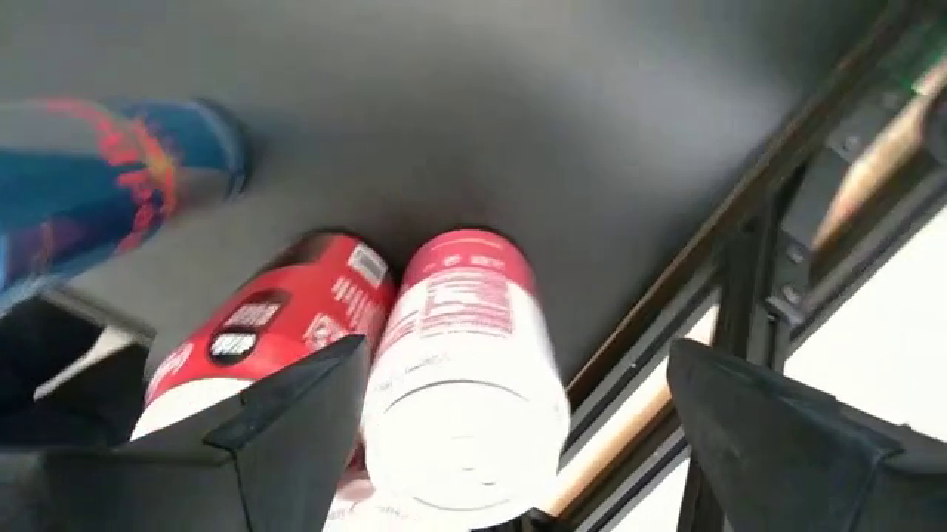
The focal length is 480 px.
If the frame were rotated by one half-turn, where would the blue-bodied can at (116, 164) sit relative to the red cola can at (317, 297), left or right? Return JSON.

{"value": "right"}

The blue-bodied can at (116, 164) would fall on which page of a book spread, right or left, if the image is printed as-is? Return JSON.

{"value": "left"}

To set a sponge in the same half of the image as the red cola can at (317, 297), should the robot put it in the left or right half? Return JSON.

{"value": "left"}

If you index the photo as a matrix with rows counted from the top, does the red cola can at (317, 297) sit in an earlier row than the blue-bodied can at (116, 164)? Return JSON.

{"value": "no"}

